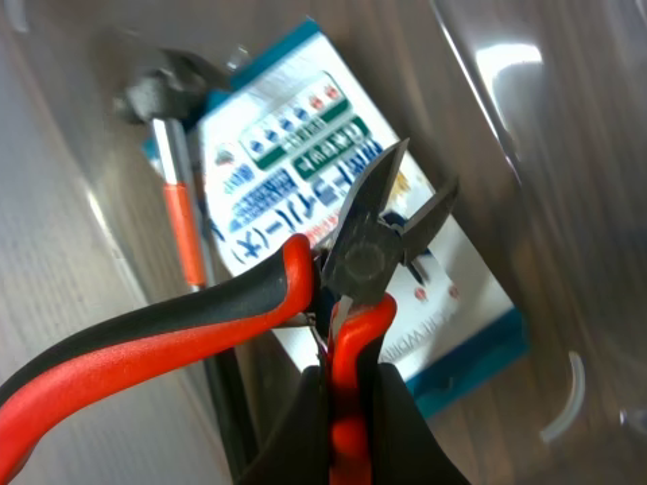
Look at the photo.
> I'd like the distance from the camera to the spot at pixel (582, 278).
approximately 17.7 cm
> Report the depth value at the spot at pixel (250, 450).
approximately 17.0 cm
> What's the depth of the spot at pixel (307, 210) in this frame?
approximately 15.2 cm
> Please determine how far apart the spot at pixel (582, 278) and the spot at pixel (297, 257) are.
approximately 15.0 cm
